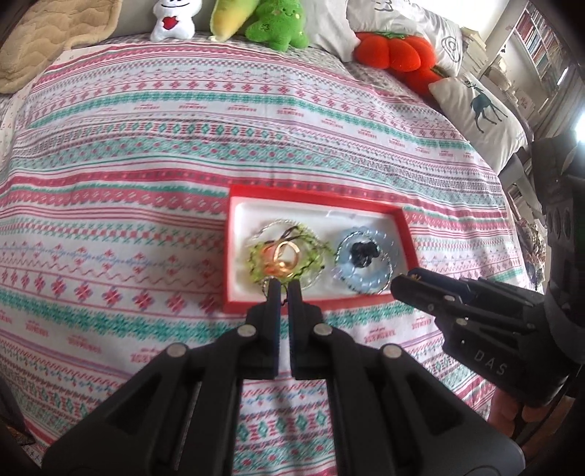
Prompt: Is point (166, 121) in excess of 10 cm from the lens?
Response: Yes.

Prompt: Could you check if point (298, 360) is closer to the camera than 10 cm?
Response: Yes.

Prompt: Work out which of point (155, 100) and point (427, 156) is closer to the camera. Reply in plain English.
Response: Point (155, 100) is the nearer one.

